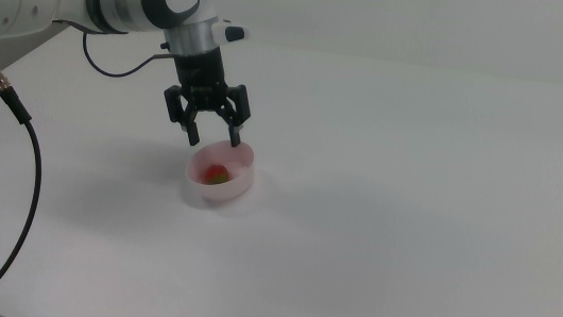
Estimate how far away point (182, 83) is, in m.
1.039
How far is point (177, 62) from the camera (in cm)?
102.7
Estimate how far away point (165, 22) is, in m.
0.916
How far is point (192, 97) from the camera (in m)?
1.060
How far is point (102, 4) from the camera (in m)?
0.913
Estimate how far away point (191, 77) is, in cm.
102.6
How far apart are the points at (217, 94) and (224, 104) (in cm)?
3.6
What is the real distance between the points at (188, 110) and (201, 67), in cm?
9.3
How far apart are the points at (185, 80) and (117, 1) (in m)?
0.181
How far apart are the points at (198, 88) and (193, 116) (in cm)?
6.8
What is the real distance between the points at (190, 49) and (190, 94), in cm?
9.7
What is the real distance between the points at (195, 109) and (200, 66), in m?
0.091
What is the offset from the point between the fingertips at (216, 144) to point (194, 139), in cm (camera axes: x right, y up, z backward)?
-3.8, 0.7, -0.7
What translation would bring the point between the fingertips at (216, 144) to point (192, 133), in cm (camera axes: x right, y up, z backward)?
-4.0, 1.8, -0.1
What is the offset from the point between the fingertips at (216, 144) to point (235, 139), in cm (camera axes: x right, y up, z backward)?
3.7, 0.9, 2.5
